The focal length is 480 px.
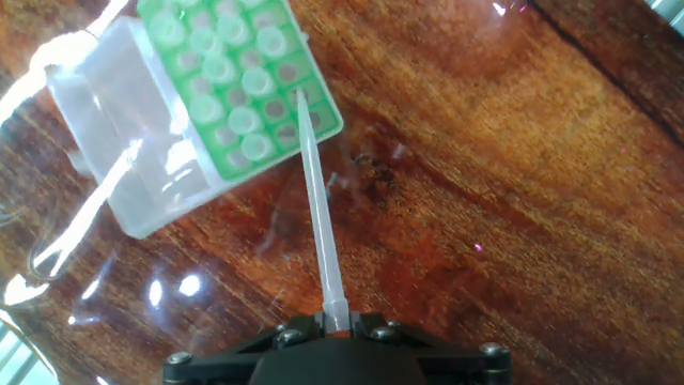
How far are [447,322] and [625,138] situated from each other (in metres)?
0.223

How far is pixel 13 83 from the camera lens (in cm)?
44.4

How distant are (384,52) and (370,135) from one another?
0.237ft

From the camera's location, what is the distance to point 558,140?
0.420m

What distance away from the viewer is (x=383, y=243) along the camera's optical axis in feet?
1.444

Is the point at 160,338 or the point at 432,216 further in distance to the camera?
the point at 160,338

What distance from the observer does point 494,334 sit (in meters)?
0.444

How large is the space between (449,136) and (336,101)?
0.345 feet

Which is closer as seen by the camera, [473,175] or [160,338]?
[473,175]

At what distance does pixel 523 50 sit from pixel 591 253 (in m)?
0.188

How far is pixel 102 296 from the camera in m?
0.460

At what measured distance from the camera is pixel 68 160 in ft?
1.473

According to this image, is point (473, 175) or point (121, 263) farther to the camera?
point (121, 263)

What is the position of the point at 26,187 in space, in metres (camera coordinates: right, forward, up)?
(-0.299, 0.455, 0.000)

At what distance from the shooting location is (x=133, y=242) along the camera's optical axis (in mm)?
454

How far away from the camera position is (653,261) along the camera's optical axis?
16.81 inches

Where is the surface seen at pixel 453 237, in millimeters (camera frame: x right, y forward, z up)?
(98, 436, -45)

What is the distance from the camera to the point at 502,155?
16.71 inches

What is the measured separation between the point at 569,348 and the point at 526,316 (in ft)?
0.160

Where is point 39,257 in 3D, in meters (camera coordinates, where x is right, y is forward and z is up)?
(-0.291, 0.461, -0.066)

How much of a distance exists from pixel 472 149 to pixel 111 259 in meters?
0.348
